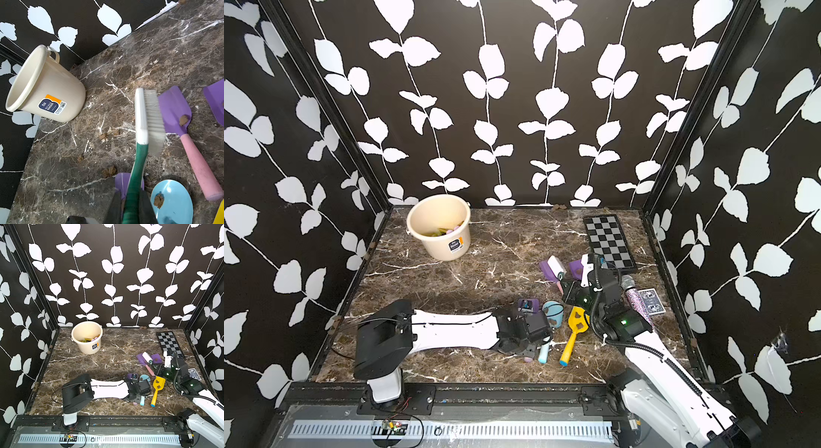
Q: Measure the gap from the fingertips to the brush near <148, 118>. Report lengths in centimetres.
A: The gap between the jaw tips and the brush near <148, 118> is about 6.7cm.
